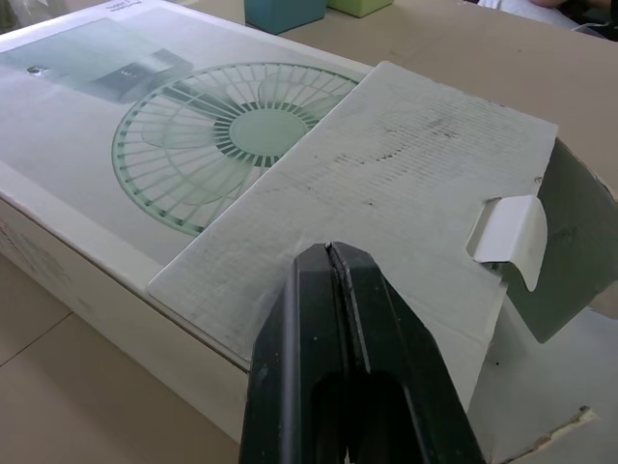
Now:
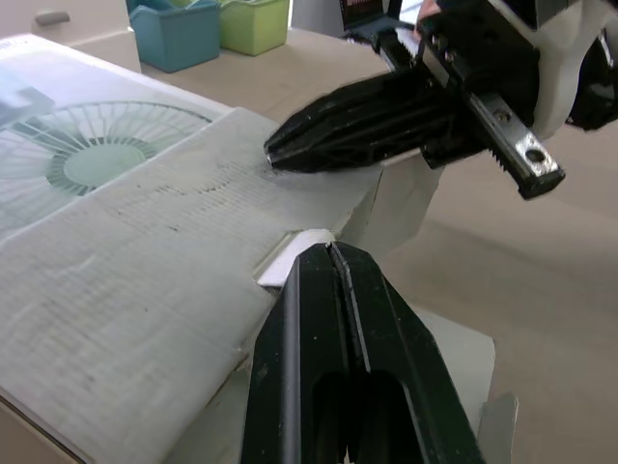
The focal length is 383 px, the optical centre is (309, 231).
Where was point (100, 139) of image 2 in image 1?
[253, 104]
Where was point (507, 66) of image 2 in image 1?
out of view
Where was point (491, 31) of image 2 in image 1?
out of view
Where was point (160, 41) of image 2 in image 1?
out of view
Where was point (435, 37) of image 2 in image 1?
out of view
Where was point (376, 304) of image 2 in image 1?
on the gripper
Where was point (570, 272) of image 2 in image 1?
out of view
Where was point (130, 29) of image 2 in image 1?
out of view
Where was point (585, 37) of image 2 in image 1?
out of view
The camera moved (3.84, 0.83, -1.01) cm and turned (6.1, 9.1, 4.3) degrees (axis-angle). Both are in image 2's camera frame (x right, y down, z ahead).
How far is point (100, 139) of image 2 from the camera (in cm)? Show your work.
In image 1: (253, 104)
Lens distortion: small
Without the rotation = (253, 104) rotated by (-6.1, -9.1, -4.3) degrees = (183, 151)
Shift in x = 183 - 100 = 83 px
Pixels from centre = 183 - 309 = -126 px
Depth = (focal length * move right - pixels from centre * move ahead) / shift = (383 * 3.84 - (-126) * (-1.01)) / 83 = (1470.72 - 127.26) / 83 = 1343.46 / 83 = 16.2 cm
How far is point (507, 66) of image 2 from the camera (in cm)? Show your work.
In image 1: out of view, so can't triangulate
Estimated depth ~ 13.2 cm
